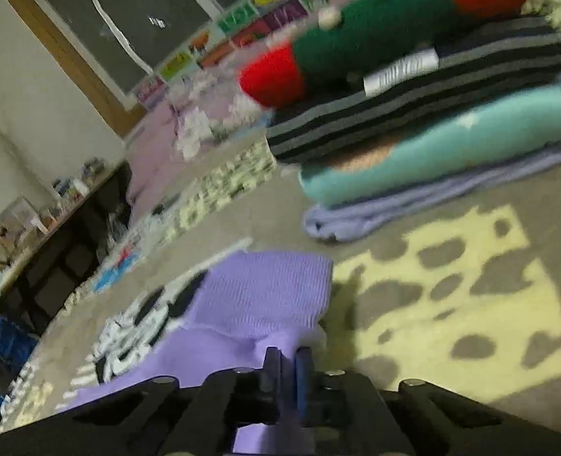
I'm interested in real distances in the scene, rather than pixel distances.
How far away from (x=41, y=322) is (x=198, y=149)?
3.205ft

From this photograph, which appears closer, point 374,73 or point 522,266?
point 522,266

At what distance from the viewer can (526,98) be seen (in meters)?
0.170

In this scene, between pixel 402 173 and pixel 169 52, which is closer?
pixel 402 173

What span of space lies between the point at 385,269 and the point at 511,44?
156mm

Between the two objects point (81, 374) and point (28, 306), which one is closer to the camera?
point (81, 374)

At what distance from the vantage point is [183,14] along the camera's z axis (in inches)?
56.17

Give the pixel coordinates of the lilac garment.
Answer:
(262,295)

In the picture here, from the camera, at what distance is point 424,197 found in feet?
0.772

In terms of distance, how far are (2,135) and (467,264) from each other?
261.0cm

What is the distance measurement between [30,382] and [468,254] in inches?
30.11

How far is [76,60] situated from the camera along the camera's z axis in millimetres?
1595

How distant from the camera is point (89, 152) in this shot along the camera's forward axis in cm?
185.5

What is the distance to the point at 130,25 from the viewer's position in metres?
1.465

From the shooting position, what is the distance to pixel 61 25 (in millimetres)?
1485

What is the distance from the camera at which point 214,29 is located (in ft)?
4.689

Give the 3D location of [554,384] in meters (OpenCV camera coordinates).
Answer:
(0.101, 0.054, 0.097)

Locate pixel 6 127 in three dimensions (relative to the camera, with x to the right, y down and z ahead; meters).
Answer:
(-1.735, -0.698, 1.805)
